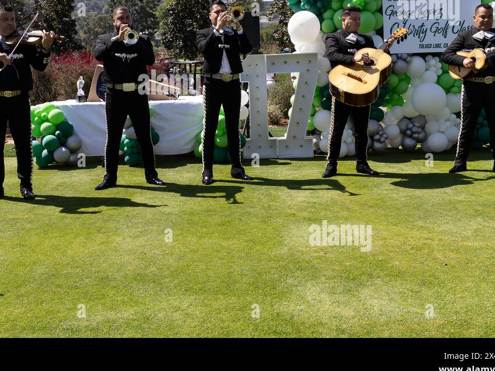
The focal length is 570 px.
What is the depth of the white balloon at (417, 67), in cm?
832.8
